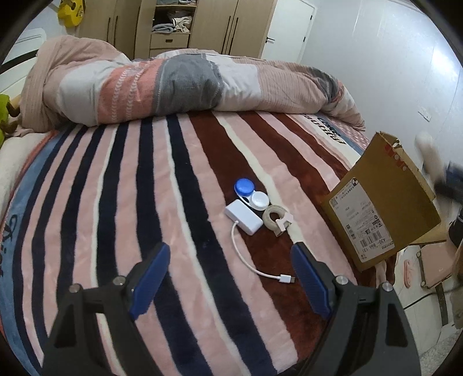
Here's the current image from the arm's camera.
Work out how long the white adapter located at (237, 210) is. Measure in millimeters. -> 54 mm
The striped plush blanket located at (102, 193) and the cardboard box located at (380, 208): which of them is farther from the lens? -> the striped plush blanket
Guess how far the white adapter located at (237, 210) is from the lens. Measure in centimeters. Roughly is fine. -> 25 cm
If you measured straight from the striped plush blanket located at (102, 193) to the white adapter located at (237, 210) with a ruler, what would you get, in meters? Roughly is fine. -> 0.23 m
